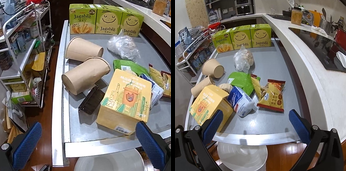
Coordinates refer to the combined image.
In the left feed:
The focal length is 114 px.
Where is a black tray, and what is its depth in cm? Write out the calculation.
Position in the image: (92, 99)
Endpoints: (84, 112), (100, 89)
Size in the image = √((100 - 84)² + (112 - 89)²) = 28 px
Physical size ≈ 4.7 cm
Distance from the camera = focal length · physical size / size in the image = 114 · 4.7 / 28 = 19.1 cm
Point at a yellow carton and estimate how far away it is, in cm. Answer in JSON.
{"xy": [124, 102], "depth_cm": 16.2}
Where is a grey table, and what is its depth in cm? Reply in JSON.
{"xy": [168, 113], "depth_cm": 23.3}
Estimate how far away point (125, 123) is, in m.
0.170
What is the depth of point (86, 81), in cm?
22.4
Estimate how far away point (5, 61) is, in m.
0.548
